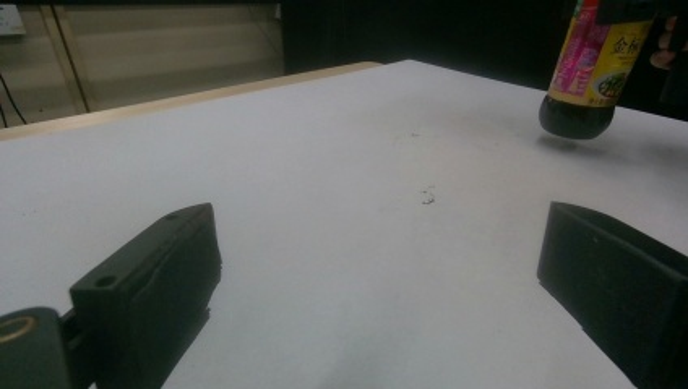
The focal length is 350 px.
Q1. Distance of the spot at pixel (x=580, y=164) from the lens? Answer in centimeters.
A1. About 34.8 centimeters.

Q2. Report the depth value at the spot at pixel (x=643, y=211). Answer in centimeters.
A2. About 28.3 centimeters.

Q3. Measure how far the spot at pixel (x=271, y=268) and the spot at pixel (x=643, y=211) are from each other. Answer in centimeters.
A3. About 29.6 centimeters.

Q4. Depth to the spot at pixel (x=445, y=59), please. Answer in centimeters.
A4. About 101.6 centimeters.

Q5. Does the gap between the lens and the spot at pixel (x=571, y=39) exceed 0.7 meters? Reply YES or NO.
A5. NO.

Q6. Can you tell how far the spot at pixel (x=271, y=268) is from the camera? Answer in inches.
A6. About 8.1 inches.

